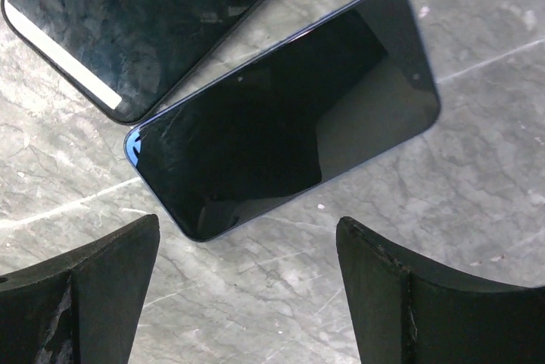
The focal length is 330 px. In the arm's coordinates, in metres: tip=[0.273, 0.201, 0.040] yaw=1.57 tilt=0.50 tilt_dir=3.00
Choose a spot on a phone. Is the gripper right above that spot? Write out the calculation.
Phone: at (333, 98)
Where the gripper would land: (245, 197)
Gap right in the image ≈ 0.043 m
Gap up in the image ≈ 0.051 m
Image right, in the arm's axes = (cos(yaw), sin(yaw)) = (cos(1.57), sin(1.57)) = (0.001, 1.000)
Image up, in the arm's axes = (-sin(yaw), cos(yaw)) = (-1.000, 0.001)
Move = gap right × image right + gap up × image up = 0.043 × (0.001, 1.000) + 0.051 × (-1.000, 0.001) = (-0.051, 0.043) m
Goal = tip + move = (0.273, 0.201) + (-0.051, 0.043) = (0.222, 0.244) m
Distance to move = √((-0.051)² + 0.043²) = 0.067 m
Lined up (within 0.02 m)? 0.067 ≥ 0.02, so no
